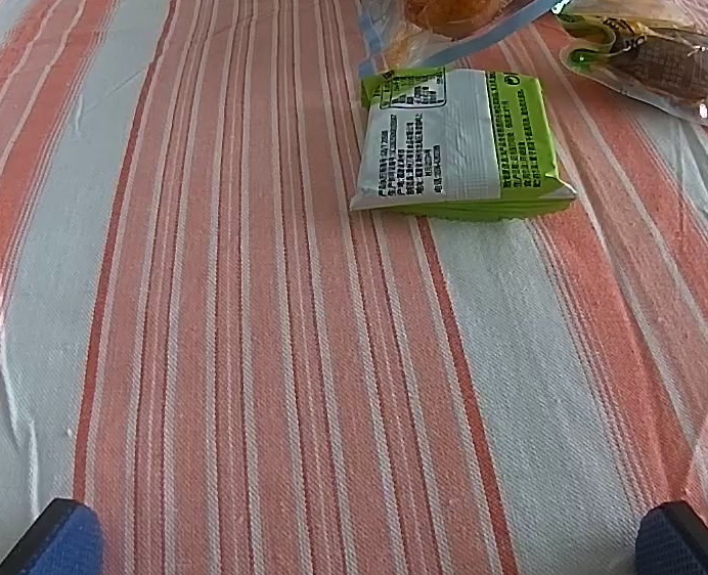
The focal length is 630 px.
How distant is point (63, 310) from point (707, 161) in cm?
20.0

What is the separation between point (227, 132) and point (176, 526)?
12.3 cm

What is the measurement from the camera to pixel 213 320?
0.480ft

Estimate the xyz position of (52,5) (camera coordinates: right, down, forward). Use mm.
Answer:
(-152, -144, 271)

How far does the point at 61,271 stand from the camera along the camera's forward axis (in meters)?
0.157

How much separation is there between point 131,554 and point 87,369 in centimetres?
4.7

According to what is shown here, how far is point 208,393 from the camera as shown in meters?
0.134

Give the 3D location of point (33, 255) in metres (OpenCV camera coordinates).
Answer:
(-0.090, -0.010, 0.161)

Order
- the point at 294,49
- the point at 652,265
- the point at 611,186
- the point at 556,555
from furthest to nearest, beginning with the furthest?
the point at 294,49 > the point at 611,186 > the point at 652,265 > the point at 556,555

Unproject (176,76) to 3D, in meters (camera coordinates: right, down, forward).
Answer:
(-0.065, -0.078, 0.216)

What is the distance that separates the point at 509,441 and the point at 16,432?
0.109 meters

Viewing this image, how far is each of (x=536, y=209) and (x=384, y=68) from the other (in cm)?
8.0

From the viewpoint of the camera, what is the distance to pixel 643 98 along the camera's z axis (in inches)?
7.64

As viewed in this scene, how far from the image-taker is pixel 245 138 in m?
0.190

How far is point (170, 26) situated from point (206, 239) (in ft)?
0.436

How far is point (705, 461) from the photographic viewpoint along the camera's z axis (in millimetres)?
120

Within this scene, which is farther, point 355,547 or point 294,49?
point 294,49

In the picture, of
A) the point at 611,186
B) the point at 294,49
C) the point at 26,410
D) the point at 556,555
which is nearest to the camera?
the point at 556,555

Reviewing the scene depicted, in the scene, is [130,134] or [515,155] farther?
[130,134]

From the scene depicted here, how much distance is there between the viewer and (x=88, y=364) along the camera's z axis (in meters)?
0.139

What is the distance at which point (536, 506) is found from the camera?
4.56 inches

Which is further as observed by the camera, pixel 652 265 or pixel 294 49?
pixel 294 49

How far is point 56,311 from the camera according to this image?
0.149 metres
